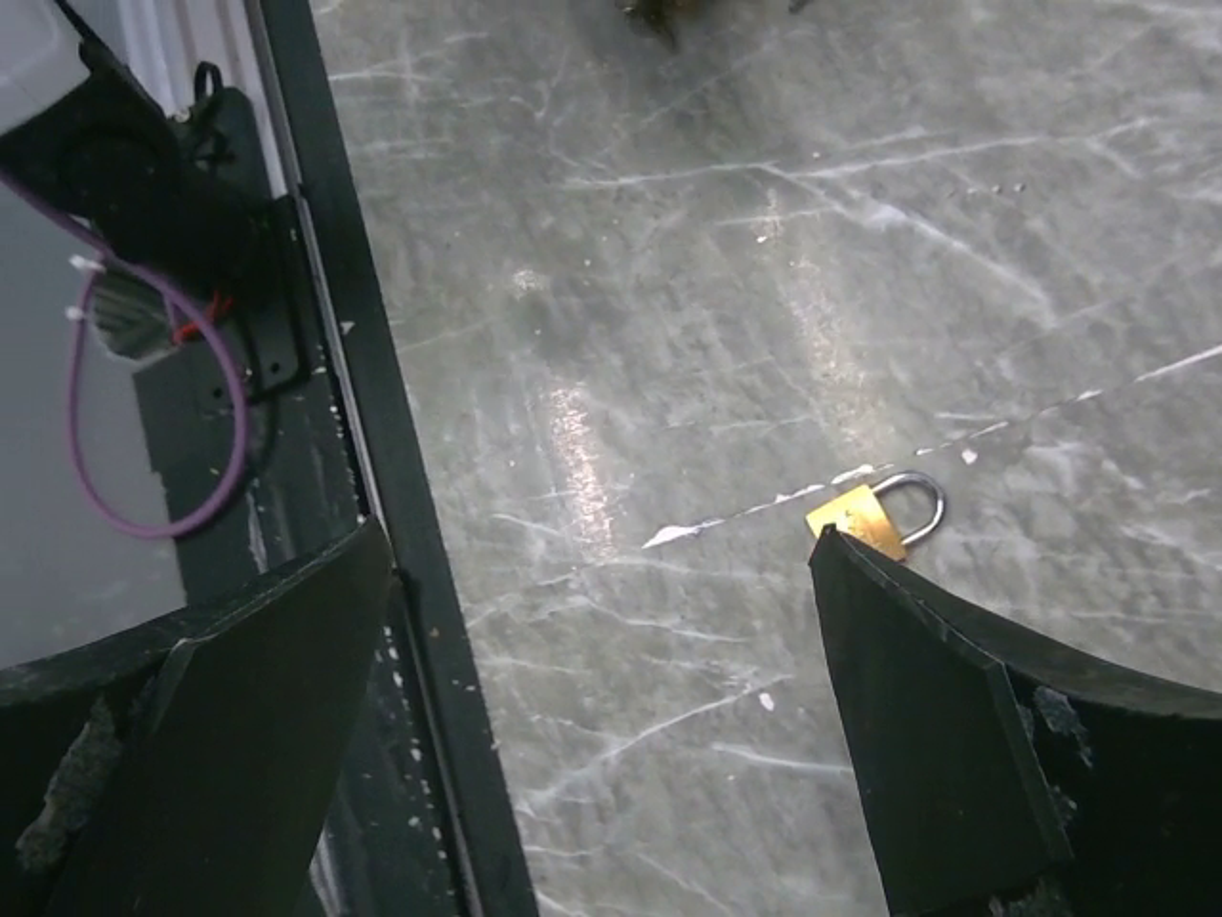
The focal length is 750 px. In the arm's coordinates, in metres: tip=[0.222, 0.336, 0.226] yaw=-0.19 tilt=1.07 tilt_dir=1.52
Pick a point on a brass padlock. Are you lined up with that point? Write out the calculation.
Brass padlock: at (854, 511)
Where the gripper would land if it went straight down: (732, 572)
Error right in the image ≈ 0.056 m
Error up in the image ≈ 0.027 m
Image right, in the arm's axes = (cos(yaw), sin(yaw)) = (cos(-0.19), sin(-0.19)) = (0.982, -0.189)
Image up, in the arm's axes = (-sin(yaw), cos(yaw)) = (0.189, 0.982)
Move = error right × image right + error up × image up = 0.056 × (0.982, -0.189) + 0.027 × (0.189, 0.982) = (0.060, 0.016) m
Target = tip + move = (0.222, 0.336) + (0.060, 0.016) = (0.282, 0.352) m
Length of the move = √(0.060² + 0.016²) = 0.062 m
Lined up (within 0.02 m)? 0.062 ≥ 0.02, so no
